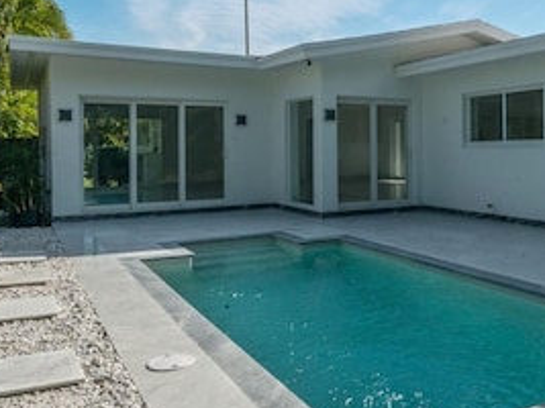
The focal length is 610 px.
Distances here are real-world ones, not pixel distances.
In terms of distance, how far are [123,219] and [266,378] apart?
9060mm

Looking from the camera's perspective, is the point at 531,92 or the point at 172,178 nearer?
the point at 531,92

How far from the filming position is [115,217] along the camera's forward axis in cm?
1289

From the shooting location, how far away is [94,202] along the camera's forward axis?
12874 millimetres

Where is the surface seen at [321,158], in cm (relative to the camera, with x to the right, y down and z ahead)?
(101, -93, 1189)

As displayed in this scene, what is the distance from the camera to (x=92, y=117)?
12.7 metres

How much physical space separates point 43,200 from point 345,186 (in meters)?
5.66

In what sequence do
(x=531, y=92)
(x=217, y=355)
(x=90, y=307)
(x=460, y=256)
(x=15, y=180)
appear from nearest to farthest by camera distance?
(x=217, y=355) → (x=90, y=307) → (x=460, y=256) → (x=531, y=92) → (x=15, y=180)

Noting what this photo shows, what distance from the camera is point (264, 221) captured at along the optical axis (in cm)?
1190

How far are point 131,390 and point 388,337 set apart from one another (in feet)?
7.65

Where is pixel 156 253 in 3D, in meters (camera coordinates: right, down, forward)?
(-1.49, 0.63, 8.70)

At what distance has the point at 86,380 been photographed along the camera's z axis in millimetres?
4293

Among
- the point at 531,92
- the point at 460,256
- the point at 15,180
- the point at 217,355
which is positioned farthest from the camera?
the point at 15,180

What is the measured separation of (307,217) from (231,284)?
15.8 feet

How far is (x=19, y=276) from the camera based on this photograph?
7393 mm

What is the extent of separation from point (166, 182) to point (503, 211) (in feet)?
22.8

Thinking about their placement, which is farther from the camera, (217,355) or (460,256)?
(460,256)

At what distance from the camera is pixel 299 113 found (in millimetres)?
12948

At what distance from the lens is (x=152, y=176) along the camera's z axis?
43.3 feet

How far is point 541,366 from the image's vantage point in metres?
4.46

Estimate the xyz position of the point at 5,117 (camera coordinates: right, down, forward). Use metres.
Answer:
(-7.08, -2.47, 17.81)

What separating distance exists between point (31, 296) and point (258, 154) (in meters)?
7.83

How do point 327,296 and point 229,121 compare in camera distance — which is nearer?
point 327,296
